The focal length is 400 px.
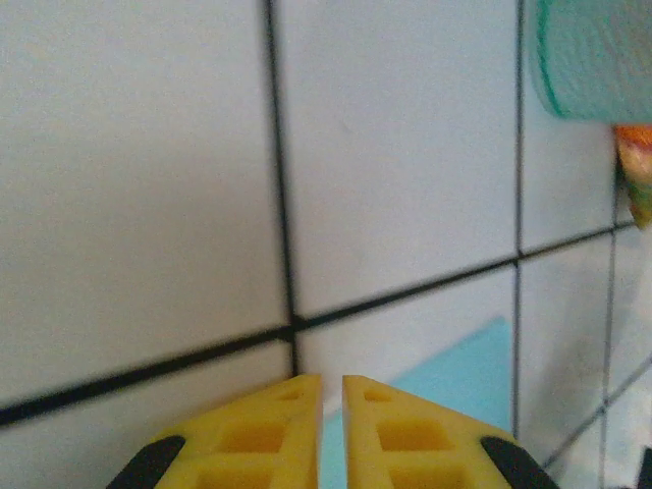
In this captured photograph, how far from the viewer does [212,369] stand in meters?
0.08

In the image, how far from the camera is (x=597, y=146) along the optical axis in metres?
0.18

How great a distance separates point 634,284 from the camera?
9.36 inches

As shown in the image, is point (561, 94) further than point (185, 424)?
Yes

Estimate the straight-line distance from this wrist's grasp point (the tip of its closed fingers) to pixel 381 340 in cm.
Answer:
2.2

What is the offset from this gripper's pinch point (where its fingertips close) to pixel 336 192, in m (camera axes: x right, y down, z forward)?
(0.002, -0.047, 0.001)

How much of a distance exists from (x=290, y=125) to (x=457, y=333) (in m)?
0.09

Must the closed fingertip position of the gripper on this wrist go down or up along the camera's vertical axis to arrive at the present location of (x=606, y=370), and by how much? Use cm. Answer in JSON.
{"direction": "down", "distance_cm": 3.4}

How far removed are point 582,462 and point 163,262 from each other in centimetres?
24.1

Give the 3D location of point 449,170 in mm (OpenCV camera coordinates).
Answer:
(37, -23, 120)

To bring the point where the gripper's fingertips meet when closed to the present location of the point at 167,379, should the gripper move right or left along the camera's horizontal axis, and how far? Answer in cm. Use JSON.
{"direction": "left", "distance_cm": 3.0}

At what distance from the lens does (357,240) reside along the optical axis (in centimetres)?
10.0

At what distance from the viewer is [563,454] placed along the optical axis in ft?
0.63

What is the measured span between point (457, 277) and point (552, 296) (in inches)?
2.78

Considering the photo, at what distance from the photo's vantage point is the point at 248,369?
84 mm

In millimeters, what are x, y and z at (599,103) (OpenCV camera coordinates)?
(95, -49, 138)

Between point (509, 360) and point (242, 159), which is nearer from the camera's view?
point (242, 159)

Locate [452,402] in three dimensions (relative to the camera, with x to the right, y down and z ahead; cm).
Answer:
(4.2, 5.1, 13.1)

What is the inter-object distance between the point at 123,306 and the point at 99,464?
0.090ft

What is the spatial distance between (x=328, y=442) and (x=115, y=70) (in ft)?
0.30

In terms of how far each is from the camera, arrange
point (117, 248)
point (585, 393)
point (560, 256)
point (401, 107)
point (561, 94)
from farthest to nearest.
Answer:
point (585, 393), point (560, 256), point (561, 94), point (401, 107), point (117, 248)

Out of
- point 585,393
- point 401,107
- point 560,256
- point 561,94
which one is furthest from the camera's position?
point 585,393

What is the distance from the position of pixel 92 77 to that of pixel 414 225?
0.08 meters

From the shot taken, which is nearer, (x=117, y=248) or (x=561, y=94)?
(x=117, y=248)

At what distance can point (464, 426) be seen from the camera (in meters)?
0.07

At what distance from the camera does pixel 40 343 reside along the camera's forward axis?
0.203ft

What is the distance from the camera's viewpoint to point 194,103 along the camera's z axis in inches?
2.87
